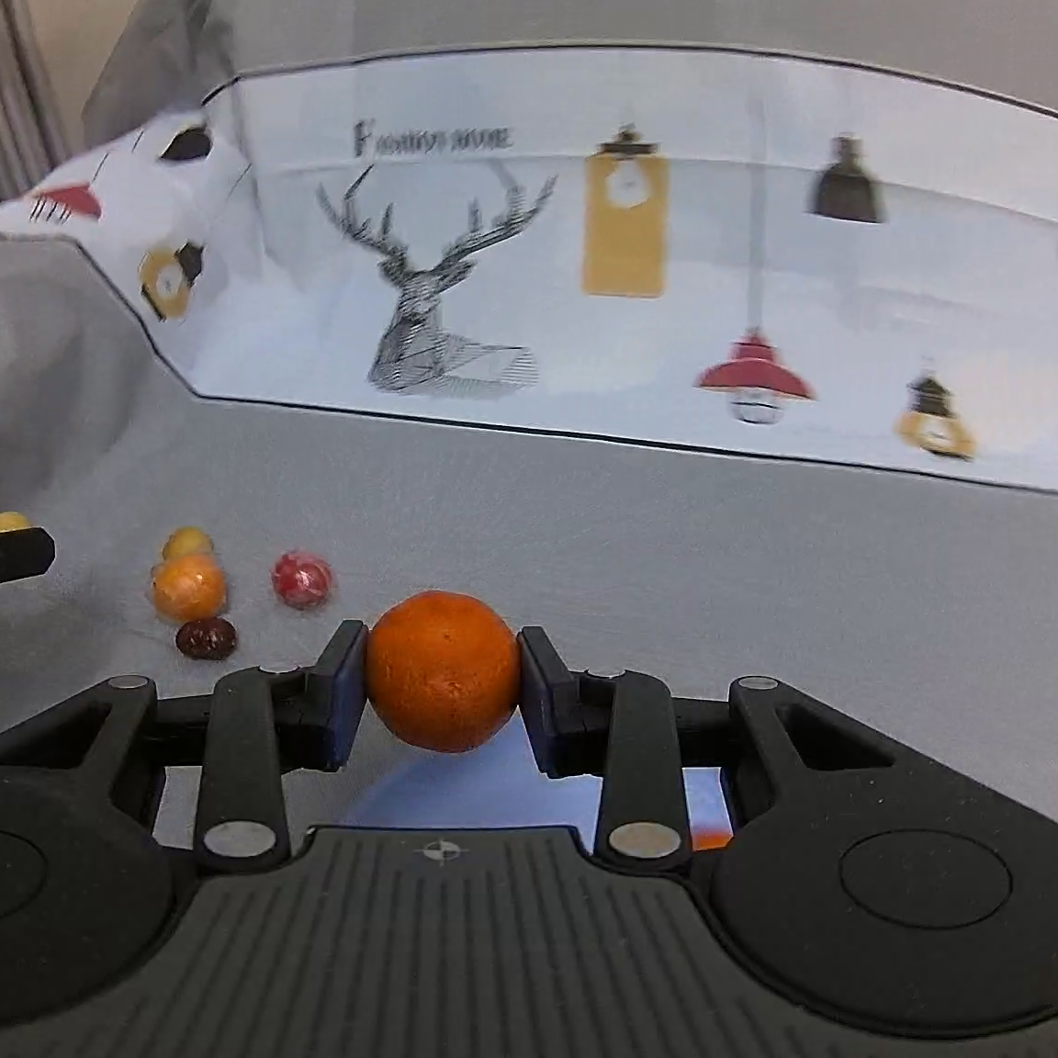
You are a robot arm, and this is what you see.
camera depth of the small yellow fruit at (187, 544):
371 millimeters.
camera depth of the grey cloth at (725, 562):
346 millimeters.
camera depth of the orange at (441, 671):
127 millimeters.
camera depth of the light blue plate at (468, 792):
262 millimeters.
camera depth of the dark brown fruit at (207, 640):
329 millimeters.
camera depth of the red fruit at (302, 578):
346 millimeters.
